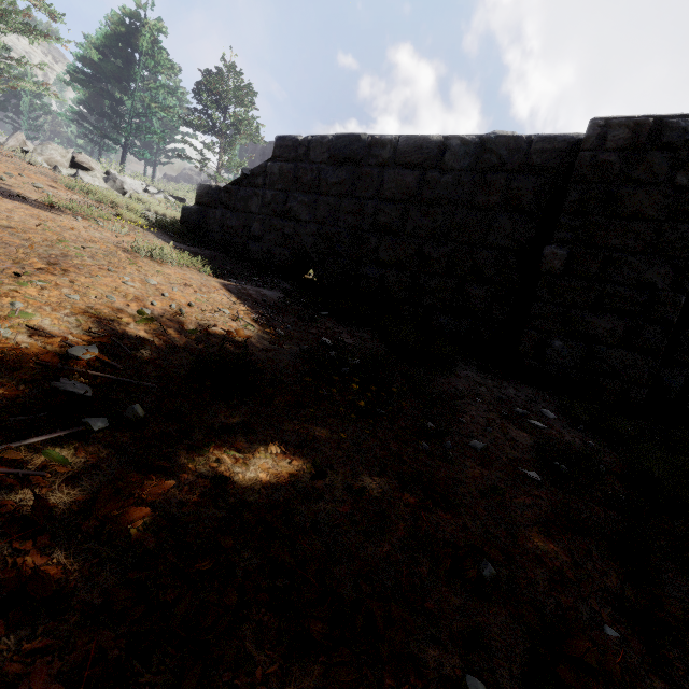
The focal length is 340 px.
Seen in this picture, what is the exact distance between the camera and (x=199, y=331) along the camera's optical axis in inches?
90.9

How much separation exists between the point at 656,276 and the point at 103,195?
8.47m

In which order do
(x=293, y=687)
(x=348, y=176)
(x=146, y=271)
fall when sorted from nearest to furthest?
(x=293, y=687) → (x=146, y=271) → (x=348, y=176)

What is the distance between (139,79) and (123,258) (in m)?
28.6

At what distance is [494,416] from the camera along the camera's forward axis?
2.73 meters

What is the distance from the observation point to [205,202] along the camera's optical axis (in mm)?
6949

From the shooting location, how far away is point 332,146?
5.55 m

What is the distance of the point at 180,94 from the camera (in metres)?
24.3

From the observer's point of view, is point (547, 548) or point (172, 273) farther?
point (172, 273)

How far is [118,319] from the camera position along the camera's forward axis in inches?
80.7

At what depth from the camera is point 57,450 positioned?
1.13 metres

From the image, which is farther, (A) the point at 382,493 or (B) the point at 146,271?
(B) the point at 146,271

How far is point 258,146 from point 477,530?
34.0 meters

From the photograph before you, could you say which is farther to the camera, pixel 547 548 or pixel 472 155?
pixel 472 155

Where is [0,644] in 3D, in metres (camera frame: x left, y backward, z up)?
(0.69, -0.69, -0.60)

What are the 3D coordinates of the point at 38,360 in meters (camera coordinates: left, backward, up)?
(1.29, -1.45, -0.07)

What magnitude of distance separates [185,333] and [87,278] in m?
0.83

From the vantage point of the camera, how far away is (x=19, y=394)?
4.13 feet

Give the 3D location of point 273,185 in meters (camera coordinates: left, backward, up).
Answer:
(1.26, -6.16, 2.84)

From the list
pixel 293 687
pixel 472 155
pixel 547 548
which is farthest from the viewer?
pixel 472 155

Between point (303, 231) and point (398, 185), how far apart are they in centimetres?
178

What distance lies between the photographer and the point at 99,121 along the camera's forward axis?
1167 inches

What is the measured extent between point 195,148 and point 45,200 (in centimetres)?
1754
